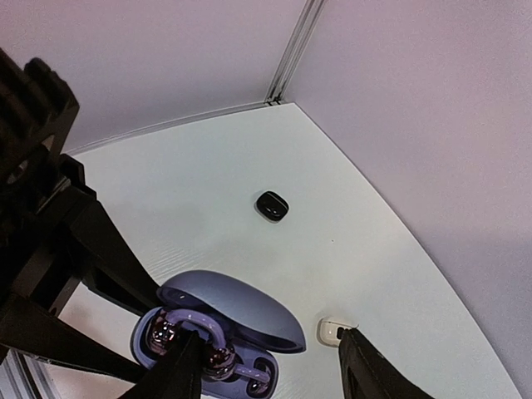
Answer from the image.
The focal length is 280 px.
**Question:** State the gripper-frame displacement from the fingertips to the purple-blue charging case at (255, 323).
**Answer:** 0.2 in to the left / 0.2 in up / 0.2 in forward.

